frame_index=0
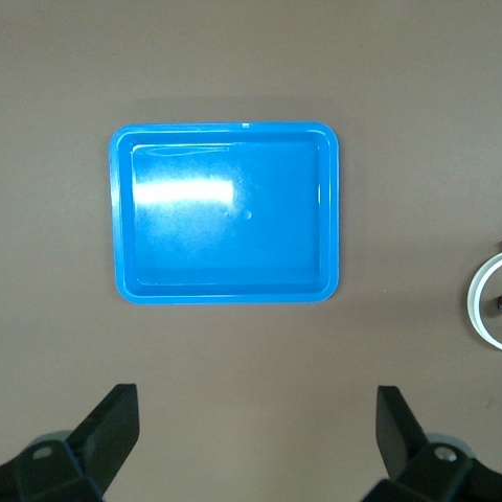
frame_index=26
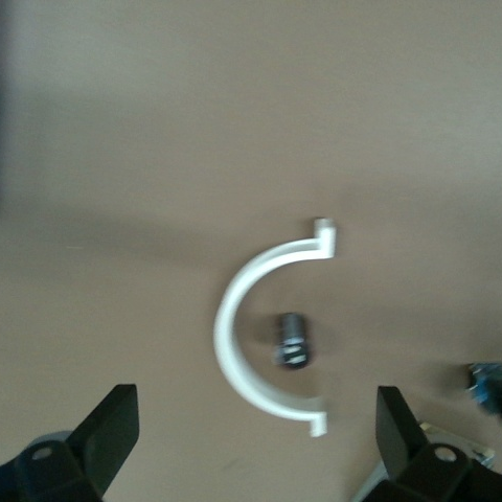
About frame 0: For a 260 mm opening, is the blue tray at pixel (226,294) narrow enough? nope
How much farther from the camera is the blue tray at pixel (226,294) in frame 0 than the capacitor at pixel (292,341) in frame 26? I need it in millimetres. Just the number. 295
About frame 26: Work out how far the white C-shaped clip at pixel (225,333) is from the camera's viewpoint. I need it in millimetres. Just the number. 334
